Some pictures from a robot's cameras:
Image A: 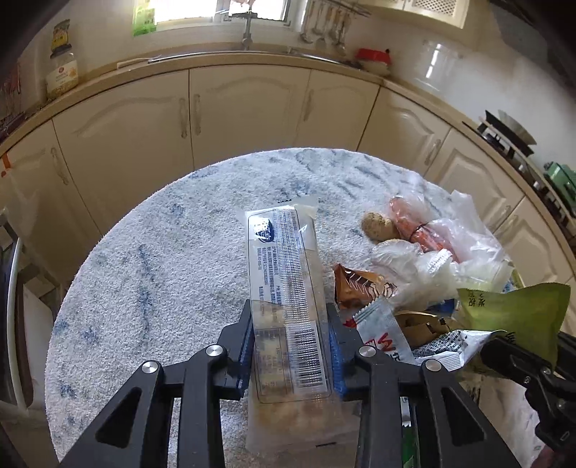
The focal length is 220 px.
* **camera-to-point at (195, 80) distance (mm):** 477
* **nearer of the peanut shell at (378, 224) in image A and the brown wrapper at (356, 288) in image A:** brown wrapper
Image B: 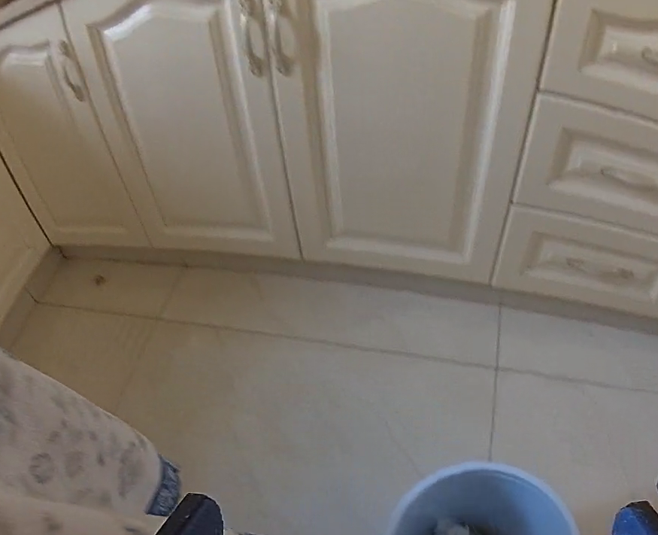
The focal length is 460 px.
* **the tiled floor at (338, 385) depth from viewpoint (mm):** 904
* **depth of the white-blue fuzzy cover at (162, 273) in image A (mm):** 149
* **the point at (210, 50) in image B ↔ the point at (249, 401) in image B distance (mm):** 639
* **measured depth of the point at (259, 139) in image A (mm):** 775
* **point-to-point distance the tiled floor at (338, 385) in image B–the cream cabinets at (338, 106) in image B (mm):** 514
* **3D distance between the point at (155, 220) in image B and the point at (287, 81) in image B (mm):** 467
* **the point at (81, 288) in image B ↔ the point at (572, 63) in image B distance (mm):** 1225
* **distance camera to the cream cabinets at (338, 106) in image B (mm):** 705
